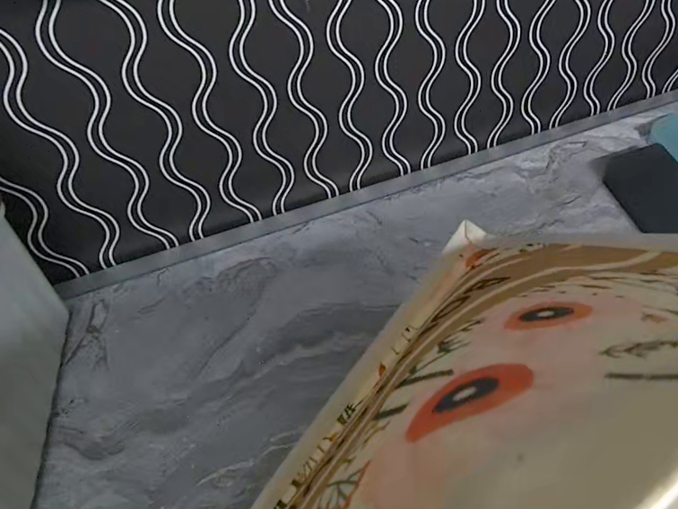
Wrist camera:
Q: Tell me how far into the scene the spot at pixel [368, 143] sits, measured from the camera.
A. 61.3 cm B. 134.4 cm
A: A.
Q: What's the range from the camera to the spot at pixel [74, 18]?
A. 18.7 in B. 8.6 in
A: A.
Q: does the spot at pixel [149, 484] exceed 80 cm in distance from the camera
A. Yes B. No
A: B.
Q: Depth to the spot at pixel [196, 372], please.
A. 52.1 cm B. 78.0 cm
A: A.
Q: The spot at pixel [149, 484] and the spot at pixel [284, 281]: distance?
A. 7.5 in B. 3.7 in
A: A.
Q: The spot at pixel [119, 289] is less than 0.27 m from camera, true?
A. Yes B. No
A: B.
